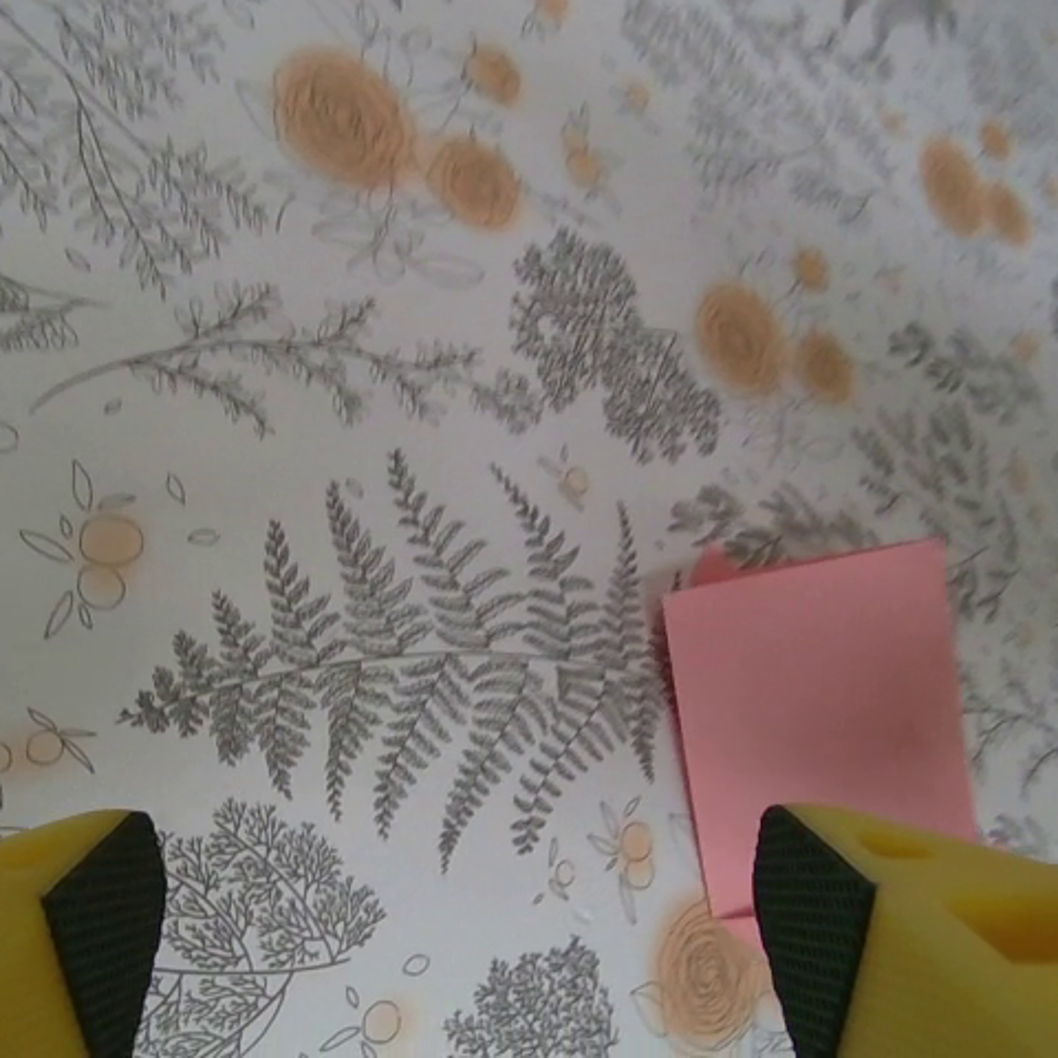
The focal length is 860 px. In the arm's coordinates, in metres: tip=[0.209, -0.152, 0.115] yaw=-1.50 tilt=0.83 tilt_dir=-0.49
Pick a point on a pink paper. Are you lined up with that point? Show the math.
Pink paper: pixel (814, 666)
Spot straight below the gripper: (211, 789)
Gap right in the image ~ 0.158 m
Gap up in the image ~ 0.027 m
Image right, in the arm's axes = (cos(yaw), sin(yaw)) = (cos(-1.50), sin(-1.50)) = (0.071, -0.997)
Image up, in the arm's axes = (-sin(yaw), cos(yaw)) = (0.997, 0.071)
Move = gap right * image right + gap up * image up = 0.158 * (0.071, -0.997) + 0.027 * (0.997, 0.071) = (0.038, -0.156) m
Goal = tip + move = (0.209, -0.152) + (0.038, -0.156) = (0.247, -0.308) m
Distance to move = sqrt(0.038**2 + (-0.156)**2) = 0.161 m
Lined up (within 0.02 m)? 0.161 >= 0.02, so no
